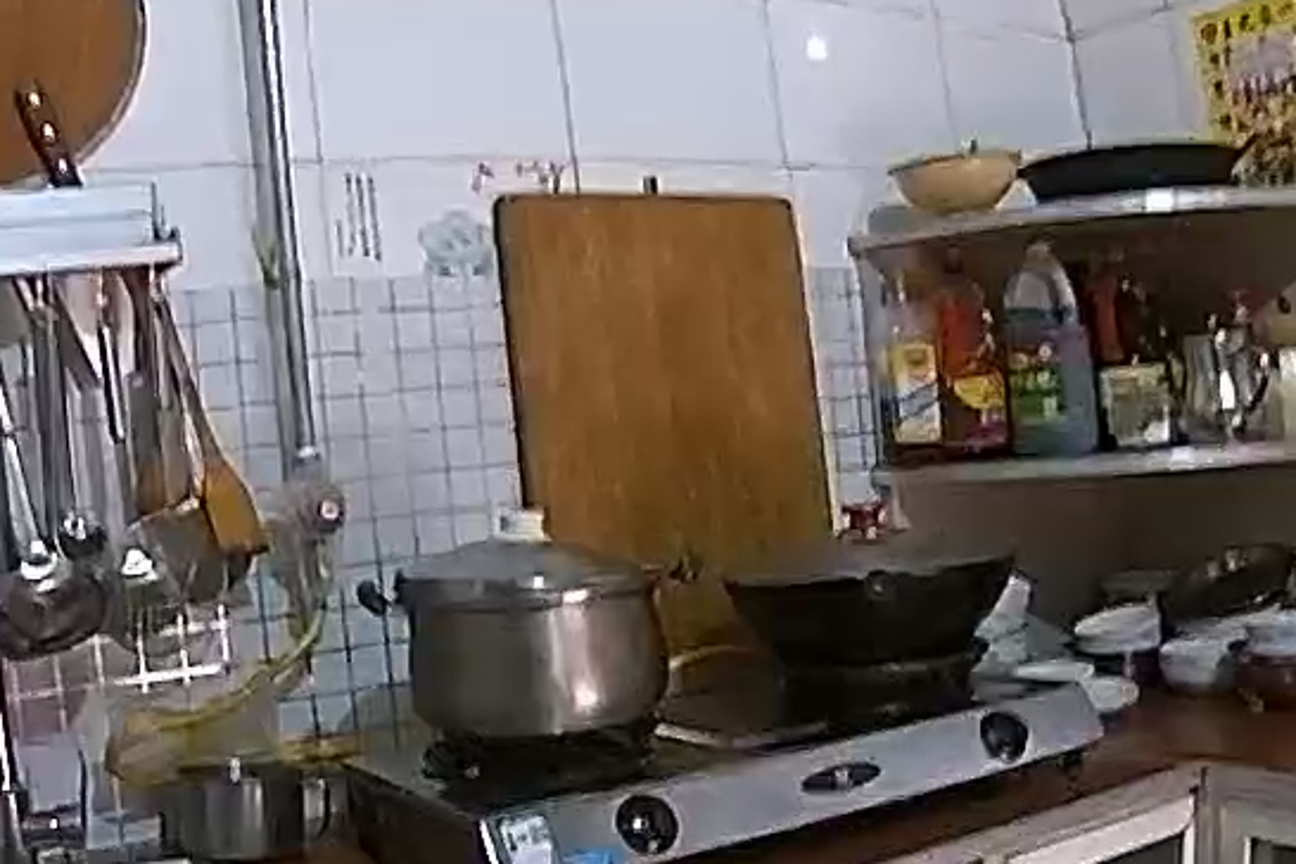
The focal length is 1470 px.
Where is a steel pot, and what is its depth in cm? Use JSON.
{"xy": [528, 642], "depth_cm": 130.6}
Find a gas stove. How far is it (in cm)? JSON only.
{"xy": [739, 758], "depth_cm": 132.4}
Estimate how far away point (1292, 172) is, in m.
1.752
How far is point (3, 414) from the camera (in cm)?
141.5
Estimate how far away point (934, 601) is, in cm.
143.2
